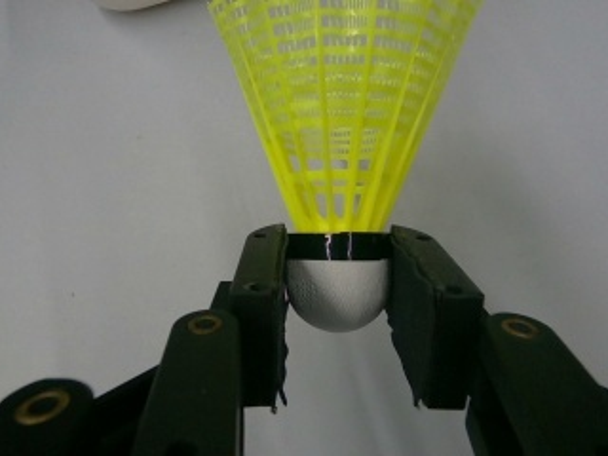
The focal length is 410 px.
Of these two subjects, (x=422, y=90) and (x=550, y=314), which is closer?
(x=422, y=90)

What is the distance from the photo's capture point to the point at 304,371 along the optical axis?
0.146m

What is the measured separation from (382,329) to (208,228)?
0.257 feet

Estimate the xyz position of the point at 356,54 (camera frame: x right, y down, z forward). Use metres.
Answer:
(0.009, -0.029, 0.068)

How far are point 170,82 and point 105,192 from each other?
0.060m

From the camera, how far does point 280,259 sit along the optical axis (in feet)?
0.266

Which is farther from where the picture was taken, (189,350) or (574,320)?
(574,320)

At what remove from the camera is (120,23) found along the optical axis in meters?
0.206

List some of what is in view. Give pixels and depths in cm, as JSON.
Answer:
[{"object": "yellow shuttlecock", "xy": [341, 114], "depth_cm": 7.2}]

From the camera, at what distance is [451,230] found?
159 mm

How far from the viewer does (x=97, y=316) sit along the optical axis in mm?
159

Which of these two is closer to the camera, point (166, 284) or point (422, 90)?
point (422, 90)

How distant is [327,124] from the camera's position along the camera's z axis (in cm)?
7.2

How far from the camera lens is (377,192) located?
0.249 ft

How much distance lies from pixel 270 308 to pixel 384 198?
0.029 metres

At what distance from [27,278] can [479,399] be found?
0.570ft

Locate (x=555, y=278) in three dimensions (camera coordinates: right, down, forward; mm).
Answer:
(91, 18, 150)

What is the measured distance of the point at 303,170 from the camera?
0.076 metres
